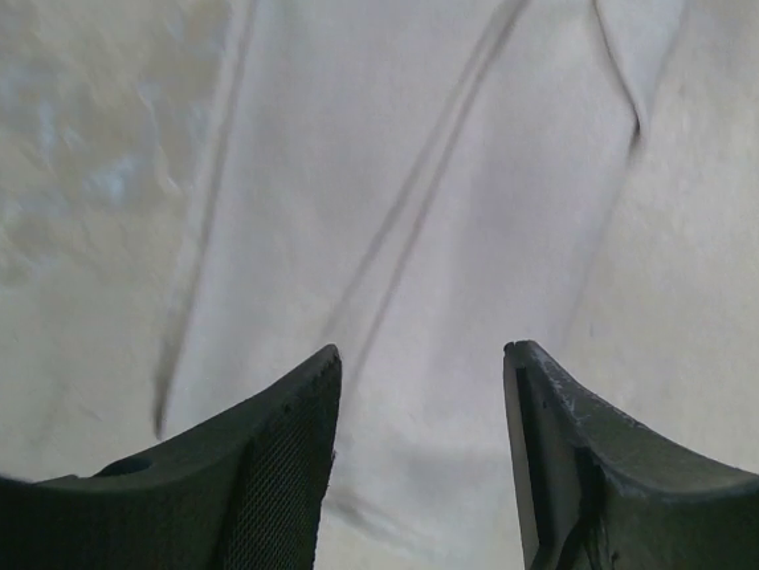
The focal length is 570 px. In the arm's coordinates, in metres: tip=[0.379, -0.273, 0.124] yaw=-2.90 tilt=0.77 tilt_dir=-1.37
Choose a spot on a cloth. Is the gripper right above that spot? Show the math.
Cloth: at (447, 86)
Where the gripper would land: (433, 296)
Offset right in the image ≈ 0.006 m
Offset up in the image ≈ 0.093 m
Image right, in the arm's axes = (cos(yaw), sin(yaw)) = (cos(-2.90), sin(-2.90)) = (-0.971, -0.239)
Image up, in the arm's axes = (-sin(yaw), cos(yaw)) = (0.239, -0.971)
Move = offset right × image right + offset up × image up = 0.006 × (-0.971, -0.239) + 0.093 × (0.239, -0.971) = (0.016, -0.092) m
Goal = tip + move = (0.379, -0.273) + (0.016, -0.092) = (0.395, -0.365) m
Length of the move = √(0.016² + (-0.092)²) = 0.093 m
Lined up (within 0.02 m)? 0.093 ≥ 0.02, so no
